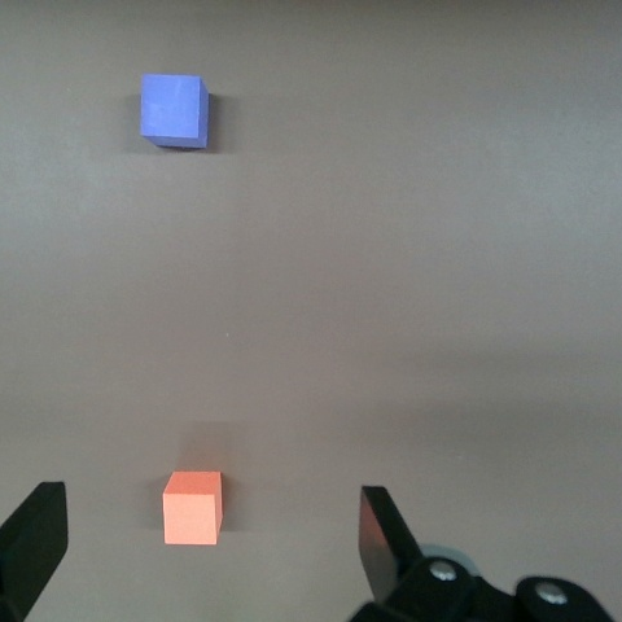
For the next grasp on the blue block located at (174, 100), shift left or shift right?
left
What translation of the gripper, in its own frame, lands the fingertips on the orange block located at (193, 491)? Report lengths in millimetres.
52 to the left, 197 down and 401 forward
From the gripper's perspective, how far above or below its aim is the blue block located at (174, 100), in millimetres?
234 up
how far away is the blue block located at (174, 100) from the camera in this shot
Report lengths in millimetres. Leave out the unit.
505
